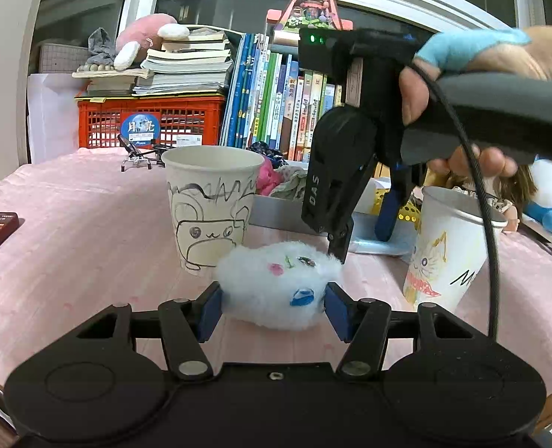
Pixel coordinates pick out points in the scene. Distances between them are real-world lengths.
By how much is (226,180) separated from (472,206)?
0.202 meters

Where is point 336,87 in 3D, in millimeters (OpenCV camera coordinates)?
(140, -318, 582)

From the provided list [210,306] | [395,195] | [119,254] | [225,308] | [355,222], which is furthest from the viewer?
[355,222]

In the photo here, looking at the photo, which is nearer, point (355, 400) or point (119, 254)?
point (355, 400)

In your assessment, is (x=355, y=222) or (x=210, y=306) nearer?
(x=210, y=306)

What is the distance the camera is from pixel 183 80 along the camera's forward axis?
0.502 m

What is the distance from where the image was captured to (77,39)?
44.2 centimetres

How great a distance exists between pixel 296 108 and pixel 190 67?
0.825 feet

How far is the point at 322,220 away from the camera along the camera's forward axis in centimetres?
18.7

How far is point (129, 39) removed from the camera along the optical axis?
1.492ft

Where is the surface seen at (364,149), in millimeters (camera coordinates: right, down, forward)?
(57, -48, 169)

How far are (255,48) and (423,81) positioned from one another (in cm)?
49.3

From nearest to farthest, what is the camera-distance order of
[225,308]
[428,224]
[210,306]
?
[210,306] < [225,308] < [428,224]

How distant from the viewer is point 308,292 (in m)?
0.134

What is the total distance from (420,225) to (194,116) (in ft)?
1.651

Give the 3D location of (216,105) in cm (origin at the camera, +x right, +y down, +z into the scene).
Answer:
(-12.4, -24.3, 52.8)

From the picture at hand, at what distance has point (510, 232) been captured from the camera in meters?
0.398

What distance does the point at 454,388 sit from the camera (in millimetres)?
45

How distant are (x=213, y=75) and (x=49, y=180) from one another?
1.233 feet

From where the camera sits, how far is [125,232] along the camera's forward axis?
24.6 cm

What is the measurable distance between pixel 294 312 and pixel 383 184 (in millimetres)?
393

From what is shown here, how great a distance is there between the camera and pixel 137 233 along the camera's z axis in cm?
24.8

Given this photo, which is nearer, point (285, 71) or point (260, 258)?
point (260, 258)
